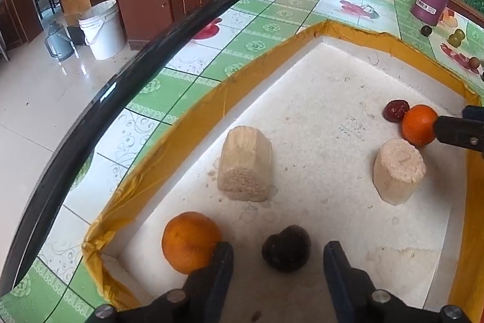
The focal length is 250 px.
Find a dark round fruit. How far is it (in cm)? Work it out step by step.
Location: (286, 249)
Edges: (265, 262), (310, 239)
Apparent size = √((310 - 265)² + (262 - 239)²) = 51 px
True size ≈ 2.6 cm
Distance from the camera = focal length × true size / apparent size = 250 × 2.6 / 51 = 12.7 cm
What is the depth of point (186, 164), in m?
0.151
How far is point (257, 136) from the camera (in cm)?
14.2
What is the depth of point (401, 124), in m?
0.201
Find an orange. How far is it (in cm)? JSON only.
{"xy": [190, 247], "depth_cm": 11.1}
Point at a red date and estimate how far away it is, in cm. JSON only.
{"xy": [396, 110], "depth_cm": 19.3}
